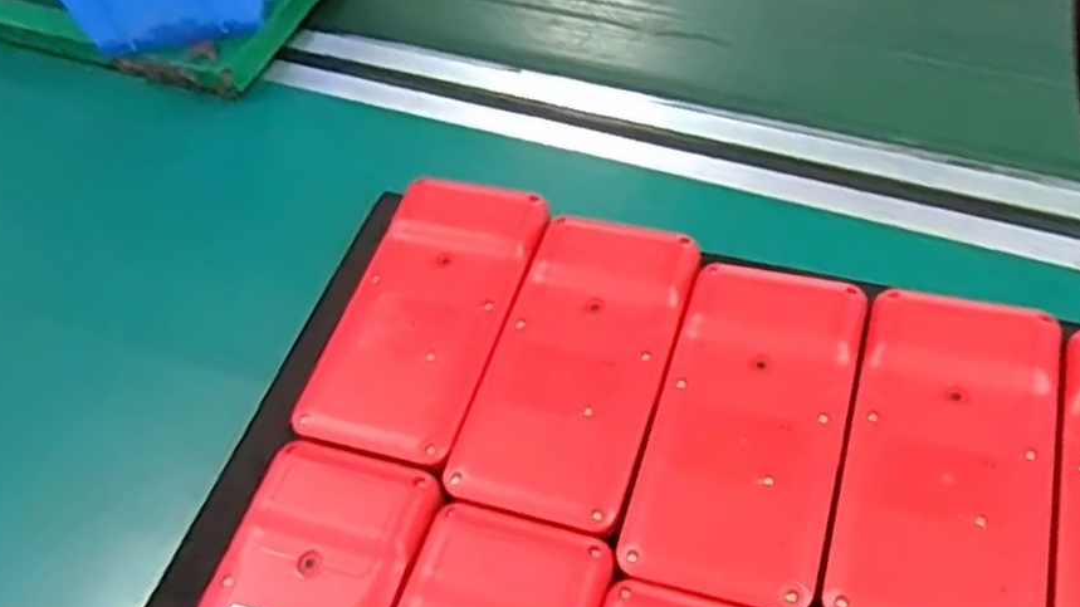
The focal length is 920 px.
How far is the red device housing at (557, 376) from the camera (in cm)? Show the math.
Opposite edges: (616, 224), (525, 517)
True size ≈ 11.0 cm
Size in pixels = √((616 − 525)² + (517 − 224)²) = 307 px
Depth = focal length × true size ÷ size in pixels = 920 × 11.0 ÷ 307 = 33.0 cm
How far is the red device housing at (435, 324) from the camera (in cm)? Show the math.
Opposite edges: (476, 185), (361, 453)
True size ≈ 10.9 cm
Size in pixels = √((476 − 361)² + (453 − 185)²) = 292 px
Depth = focal length × true size ÷ size in pixels = 920 × 10.9 ÷ 292 = 34.3 cm
